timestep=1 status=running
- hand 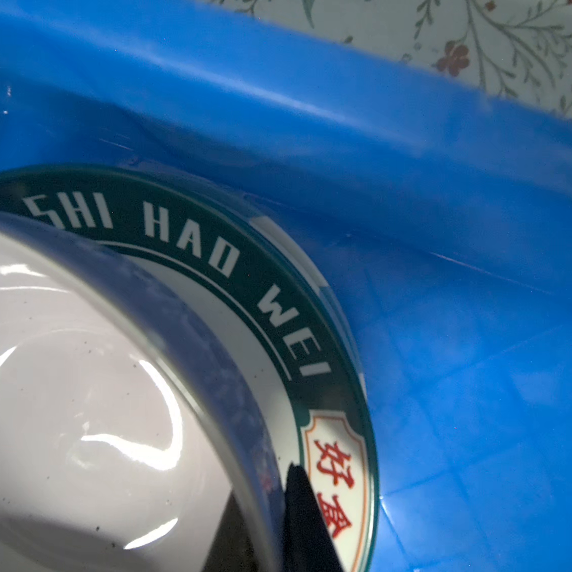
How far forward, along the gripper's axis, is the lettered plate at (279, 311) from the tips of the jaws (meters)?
0.035 meters
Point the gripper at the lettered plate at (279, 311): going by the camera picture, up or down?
Up
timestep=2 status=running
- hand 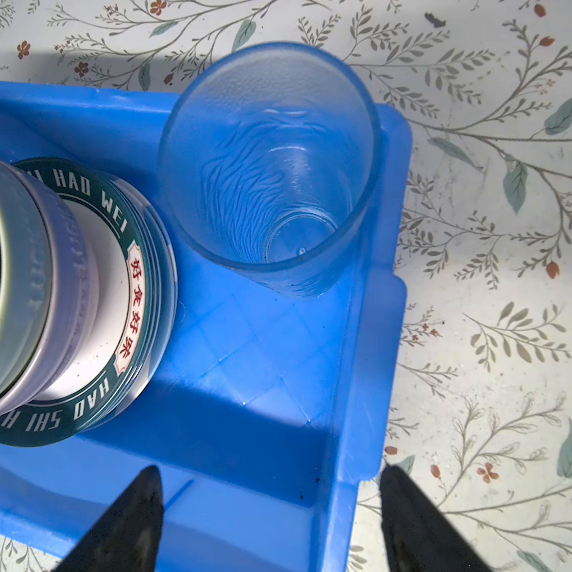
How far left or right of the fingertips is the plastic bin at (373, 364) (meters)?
0.048 meters to the right
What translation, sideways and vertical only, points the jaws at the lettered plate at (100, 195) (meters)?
0.125 meters to the left and 0.034 meters up
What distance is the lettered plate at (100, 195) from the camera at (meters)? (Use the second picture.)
0.251 meters
